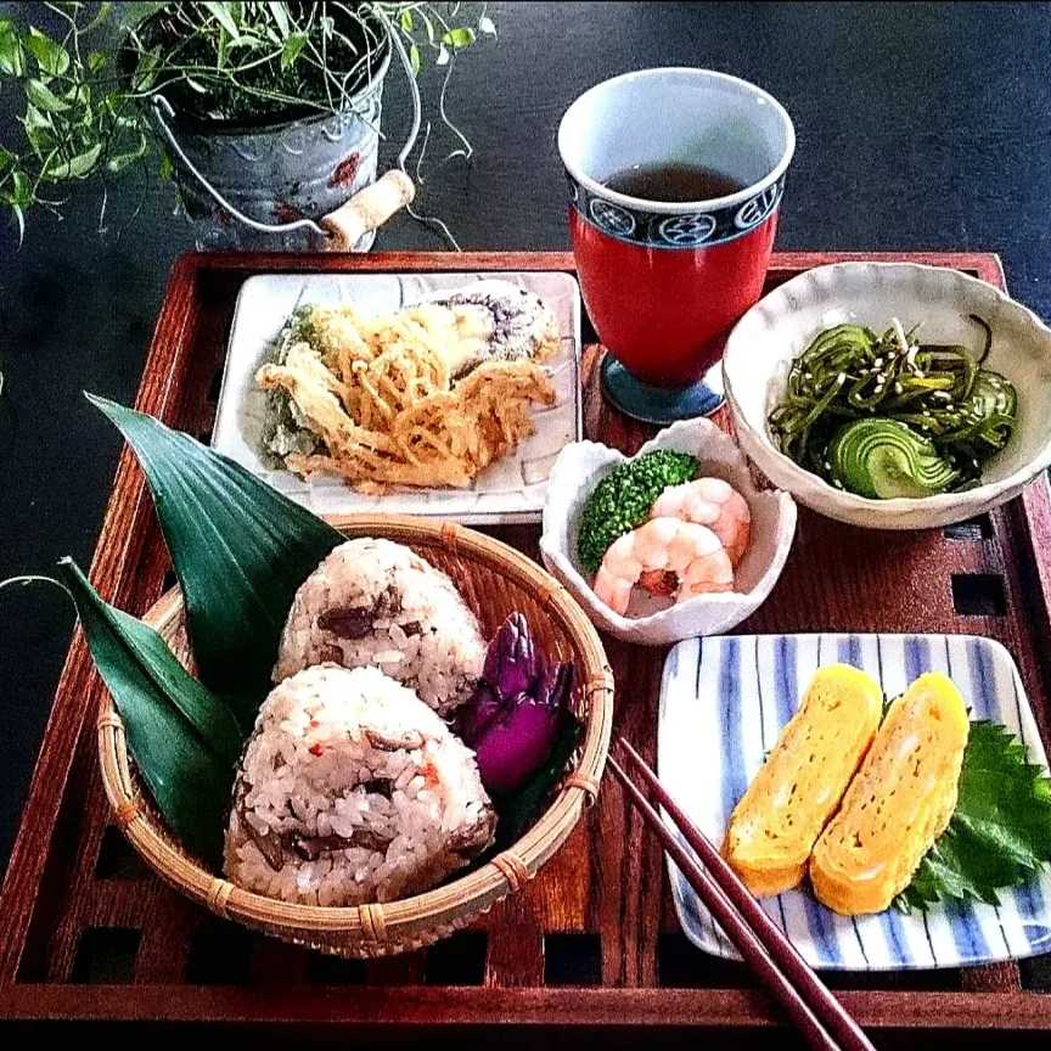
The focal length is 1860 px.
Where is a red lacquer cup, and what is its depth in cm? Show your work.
Pixel: (672, 243)
Edges: (655, 421), (684, 68)
Span in pixels = √((684 − 655)² + (421 − 68)²) = 354 px
True span ≈ 12.9 cm
Distance from the camera = focal length × true span ÷ span in pixels = 1860 × 12.9 ÷ 354 = 67.8 cm
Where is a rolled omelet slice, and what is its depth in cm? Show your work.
Pixel: (895, 801)
Edges: (839, 912), (951, 684)
Span in pixels = √((951 − 839)² + (912 − 684)²) = 254 px
True span ≈ 7.7 cm
Distance from the camera = focal length × true span ÷ span in pixels = 1860 × 7.7 ÷ 254 = 56.4 cm
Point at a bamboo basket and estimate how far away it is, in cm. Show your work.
Pixel: (470, 891)
Edges: (192, 898), (590, 624)
Span in pixels = √((590 − 192)² + (898 − 624)²) = 483 px
True span ≈ 14.0 cm
Distance from the camera = focal length × true span ÷ span in pixels = 1860 × 14.0 ÷ 483 = 53.9 cm
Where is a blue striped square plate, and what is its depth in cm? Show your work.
Pixel: (752, 721)
Edges: (675, 648), (1047, 951)
Span in pixels = √((1047 − 675)² + (951 − 648)²) = 480 px
True span ≈ 15.3 cm
Distance from the camera = focal length × true span ÷ span in pixels = 1860 × 15.3 ÷ 480 = 59.3 cm
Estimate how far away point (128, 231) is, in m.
0.839
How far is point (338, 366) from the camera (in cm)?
69.8
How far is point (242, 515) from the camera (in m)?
0.602
